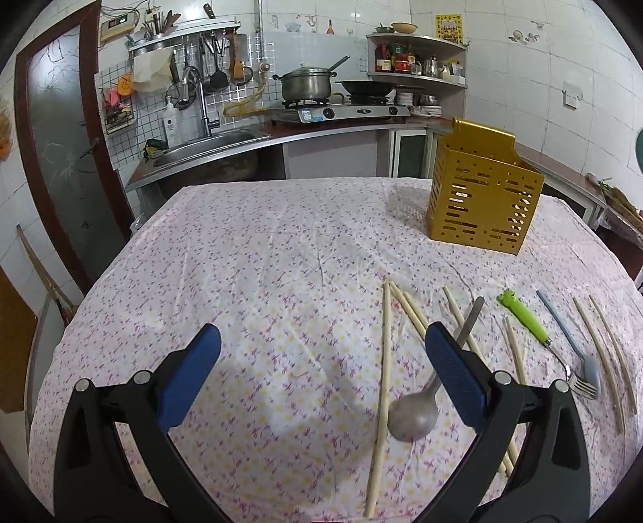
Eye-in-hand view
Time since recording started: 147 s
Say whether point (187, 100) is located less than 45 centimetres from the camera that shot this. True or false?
false
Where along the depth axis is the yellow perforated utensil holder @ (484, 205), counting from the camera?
26.8 centimetres
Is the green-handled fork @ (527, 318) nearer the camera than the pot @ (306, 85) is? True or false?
true
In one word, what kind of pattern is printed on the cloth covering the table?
Floral
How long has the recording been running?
The recording has been running for 147 s.
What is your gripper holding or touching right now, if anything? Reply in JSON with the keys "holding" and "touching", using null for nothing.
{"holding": null, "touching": null}
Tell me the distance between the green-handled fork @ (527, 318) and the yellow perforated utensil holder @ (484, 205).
15.3 centimetres
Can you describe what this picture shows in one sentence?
Your open gripper faces a cloth-covered table with chopsticks, a spoon, forks and a yellow perforated holder on it, with a kitchen sink and stove behind.
